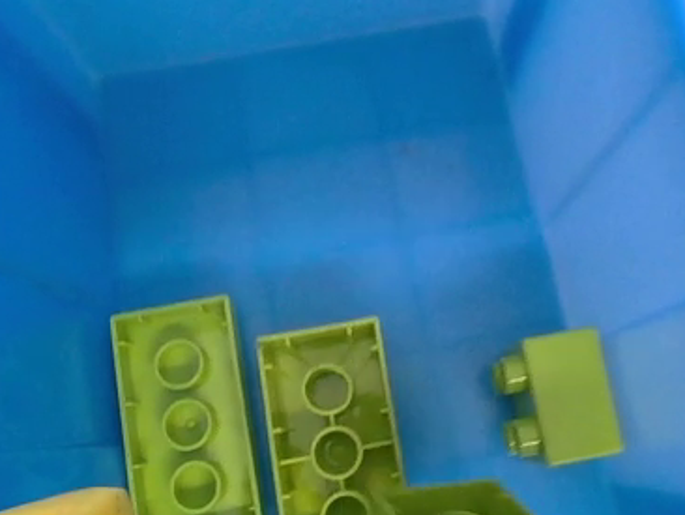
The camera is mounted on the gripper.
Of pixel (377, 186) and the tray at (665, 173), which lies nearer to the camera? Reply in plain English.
The nearer to the camera, of pixel (377, 186) and the tray at (665, 173), is the tray at (665, 173).
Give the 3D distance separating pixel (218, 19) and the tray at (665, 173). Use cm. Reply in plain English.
As the crow flies, pixel (218, 19) to the tray at (665, 173) is 13.5 centimeters.
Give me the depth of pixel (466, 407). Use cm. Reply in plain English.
The estimated depth of pixel (466, 407) from the camera is 20.8 centimeters.
